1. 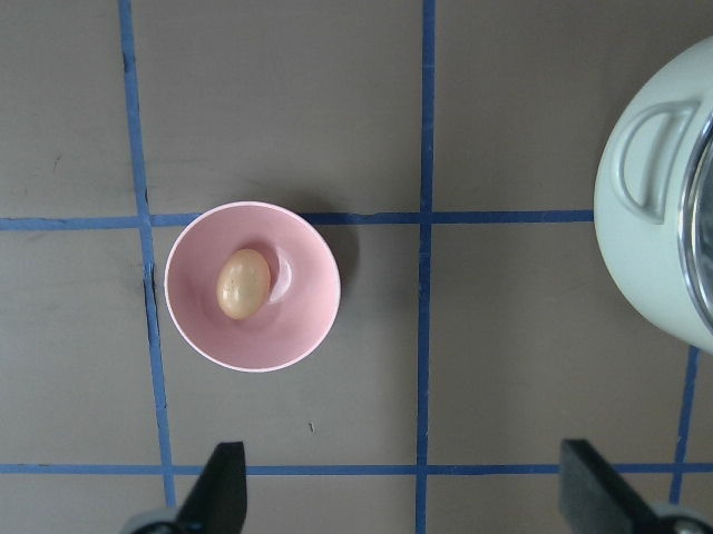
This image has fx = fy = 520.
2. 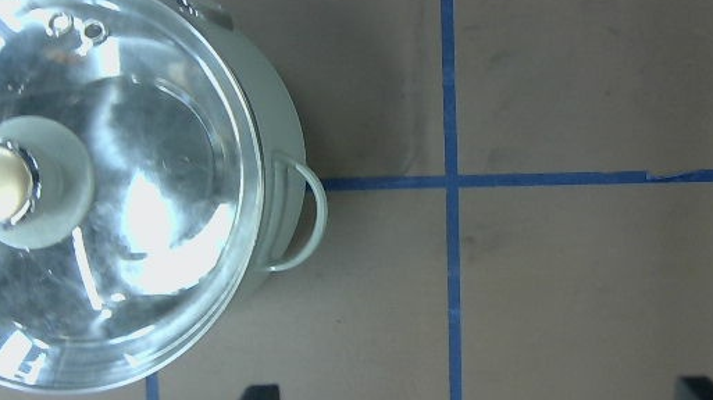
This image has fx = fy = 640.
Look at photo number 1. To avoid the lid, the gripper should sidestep left.
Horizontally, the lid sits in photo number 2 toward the left.
